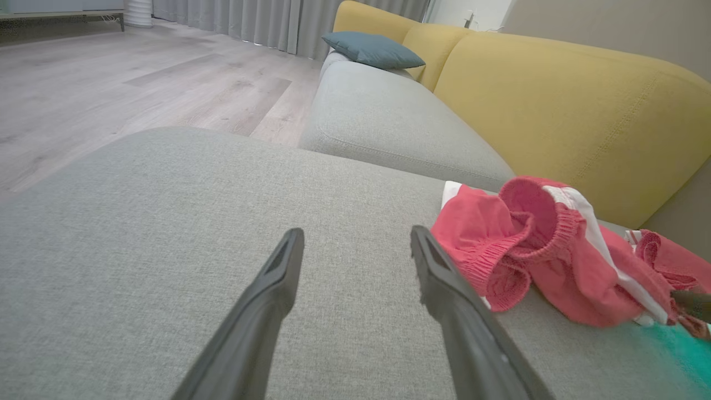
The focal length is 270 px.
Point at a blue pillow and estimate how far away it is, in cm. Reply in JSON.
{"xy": [374, 50], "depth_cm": 150.3}
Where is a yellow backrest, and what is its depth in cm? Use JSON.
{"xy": [591, 114], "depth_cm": 58.2}
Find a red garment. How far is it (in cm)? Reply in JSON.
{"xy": [517, 238], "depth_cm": 21.2}
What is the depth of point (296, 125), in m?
1.458
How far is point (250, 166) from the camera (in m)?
0.331
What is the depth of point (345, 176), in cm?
36.8
